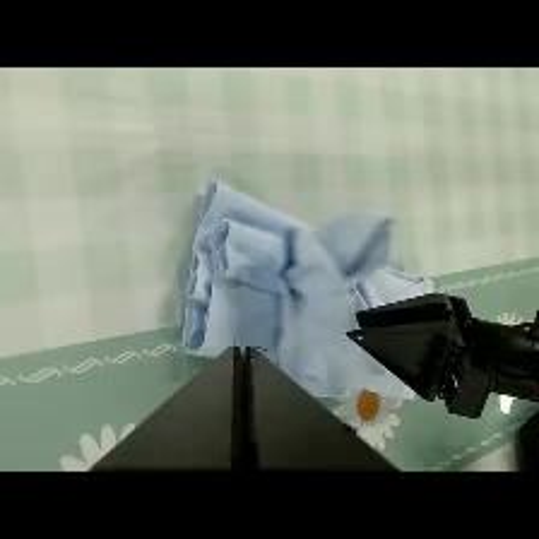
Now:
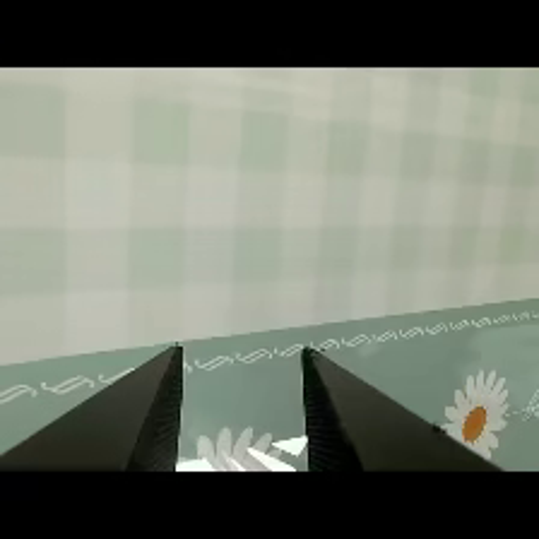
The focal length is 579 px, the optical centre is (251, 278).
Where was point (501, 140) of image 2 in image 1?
[328, 149]
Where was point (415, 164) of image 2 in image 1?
[247, 177]
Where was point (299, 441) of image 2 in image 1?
hidden
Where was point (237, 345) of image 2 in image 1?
[102, 350]
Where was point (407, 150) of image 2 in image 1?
[237, 165]
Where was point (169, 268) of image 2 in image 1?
[22, 286]
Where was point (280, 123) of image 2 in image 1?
[108, 154]
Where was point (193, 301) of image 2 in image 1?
[51, 314]
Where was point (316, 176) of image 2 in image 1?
[152, 195]
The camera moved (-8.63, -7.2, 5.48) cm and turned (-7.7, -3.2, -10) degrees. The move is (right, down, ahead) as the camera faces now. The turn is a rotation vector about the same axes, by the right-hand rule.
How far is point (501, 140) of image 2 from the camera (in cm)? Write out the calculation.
Same point in image 1: (328, 149)
Lens distortion: small
With the camera's turn undone = (328, 149) rotated by (7.7, 3.2, 10) degrees = (394, 82)
Disparity in x = 394 - 501 = -107 px
Pixels from centre = 394 - 251 = 143 px
Depth = (focal length * move right - pixels from centre * move ahead) / disparity = (579 * (-8.63) - 143 * 5.48) / (-107) = (-4996.77 - 783.64) / (-107) = -5780.41 / (-107) = 54.0 cm
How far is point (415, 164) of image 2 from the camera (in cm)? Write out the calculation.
Same point in image 1: (247, 177)
Lens distortion: small
With the camera's turn undone = (247, 177) rotated by (7.7, 3.2, 10) degrees = (305, 98)
Disparity in x = 305 - 415 = -110 px
Pixels from centre = 305 - 251 = 54 px
Depth = (focal length * move right - pixels from centre * move ahead) / disparity = (579 * (-8.63) - 54 * 5.48) / (-110) = (-4996.77 - 295.92) / (-110) = -5292.69 / (-110) = 48.1 cm
